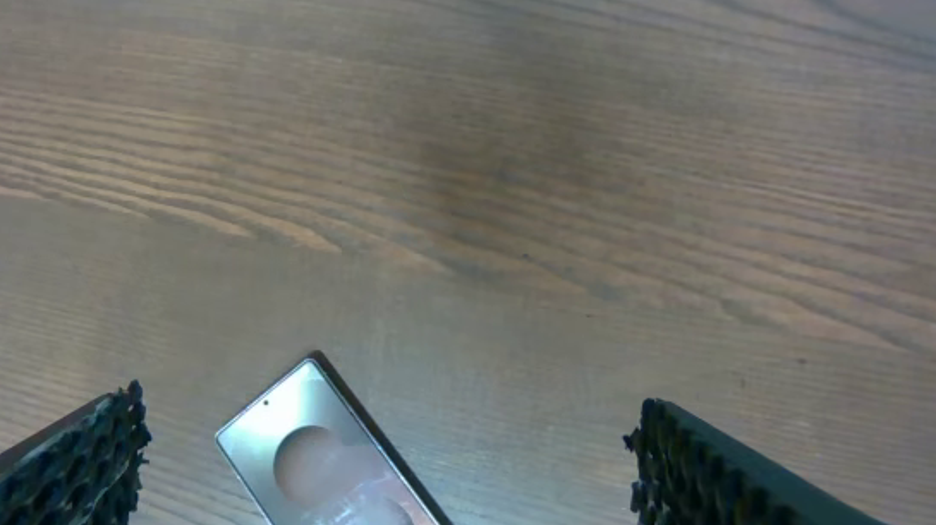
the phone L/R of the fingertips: left
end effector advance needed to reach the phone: 15 cm
